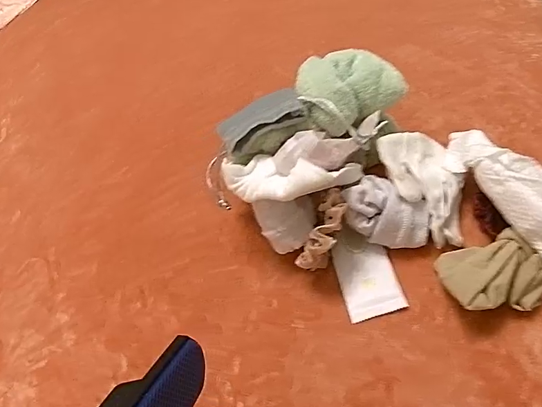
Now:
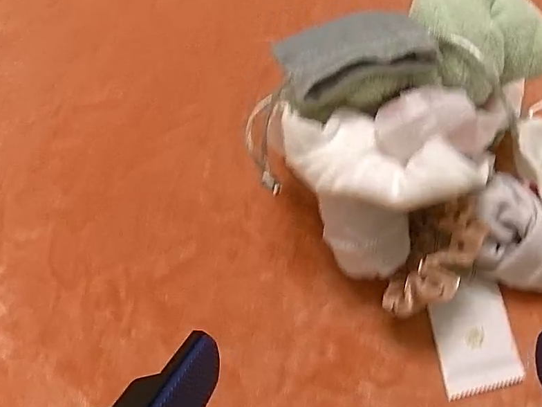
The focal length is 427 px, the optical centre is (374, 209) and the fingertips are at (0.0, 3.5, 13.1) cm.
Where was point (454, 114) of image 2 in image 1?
[311, 143]
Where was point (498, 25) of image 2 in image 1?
[346, 83]
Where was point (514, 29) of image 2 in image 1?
[362, 81]
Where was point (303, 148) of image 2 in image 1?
[234, 180]
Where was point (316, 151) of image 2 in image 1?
[242, 180]
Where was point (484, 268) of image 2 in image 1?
[366, 237]
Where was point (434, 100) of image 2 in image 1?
[300, 138]
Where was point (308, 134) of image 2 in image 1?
[236, 171]
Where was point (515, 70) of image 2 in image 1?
[371, 107]
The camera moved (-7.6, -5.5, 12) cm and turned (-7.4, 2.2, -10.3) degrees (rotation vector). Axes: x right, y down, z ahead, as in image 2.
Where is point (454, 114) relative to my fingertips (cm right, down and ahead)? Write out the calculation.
Same point in image 1: (311, 143)
Lens distortion: small
With the camera's turn undone = (311, 143) rotated by (7.4, -2.2, 10.3) degrees = (310, 73)
Disparity in x = 310 − 454 = -144 px
Pixels from centre = 310 − 374 = -64 px
Depth = (focal length × move right − pixels from centre × move ahead) ÷ disparity = (427 × (-7.6) − (-64) × 12) ÷ (-144) = (-3245.2 − (-768)) ÷ (-144) = -2477.2 ÷ (-144) = 17.2 cm
Right of the camera ≈ 3.3 cm
Down from the camera ≈ -4.0 cm
From the fingertips = (right, down, depth) − fingertips = (3.3, -4.0, 17.2) − (0.0, 3.5, 13.1) = (3.3, -7.5, 4.1) cm
Between the fingers? no
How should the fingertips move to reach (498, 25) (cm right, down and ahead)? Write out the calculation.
Same point in image 1: (346, 83)
Lens distortion: too large to triangulate
Estimated depth ≈ 21.1 cm
Right of the camera ≈ 6.8 cm
Down from the camera ≈ -10.1 cm
From the fingertips = (right, down, depth) − fingertips = (6.8, -10.1, 21.1) − (0.0, 3.5, 13.1) = (6.8, -13.6, 8.0) cm
Between the fingers? no
